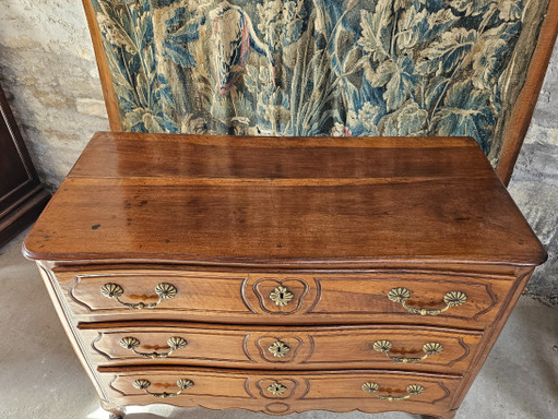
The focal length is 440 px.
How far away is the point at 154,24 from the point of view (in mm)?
1557

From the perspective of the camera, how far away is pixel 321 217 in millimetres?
1155

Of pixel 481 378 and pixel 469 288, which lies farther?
pixel 481 378

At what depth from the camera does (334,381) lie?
4.60ft

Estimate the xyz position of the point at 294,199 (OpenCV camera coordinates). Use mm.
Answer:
(42, -29, 1214)

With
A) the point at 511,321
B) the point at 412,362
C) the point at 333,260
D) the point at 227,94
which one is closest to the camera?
the point at 333,260

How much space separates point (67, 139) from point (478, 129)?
192 centimetres

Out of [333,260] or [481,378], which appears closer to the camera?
[333,260]

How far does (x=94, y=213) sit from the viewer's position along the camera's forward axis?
1.16 m

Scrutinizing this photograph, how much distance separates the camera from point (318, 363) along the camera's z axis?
1343 millimetres

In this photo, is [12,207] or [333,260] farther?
[12,207]

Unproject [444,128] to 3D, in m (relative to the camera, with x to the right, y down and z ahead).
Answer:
(0.61, -0.30, 1.63)

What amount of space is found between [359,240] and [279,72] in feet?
2.58

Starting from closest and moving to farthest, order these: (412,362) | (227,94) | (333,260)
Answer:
(333,260) → (412,362) → (227,94)

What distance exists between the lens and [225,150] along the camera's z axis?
1.40 m

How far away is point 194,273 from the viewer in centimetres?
110

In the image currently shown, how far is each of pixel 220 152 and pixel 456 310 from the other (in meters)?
0.82

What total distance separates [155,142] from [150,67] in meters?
0.41

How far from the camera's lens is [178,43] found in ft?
5.22

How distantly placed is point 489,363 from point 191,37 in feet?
5.81

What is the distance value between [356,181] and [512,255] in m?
0.44

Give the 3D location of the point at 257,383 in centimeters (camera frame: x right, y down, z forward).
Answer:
(-7, 56, 142)

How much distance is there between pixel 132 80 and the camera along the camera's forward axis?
1.72 metres
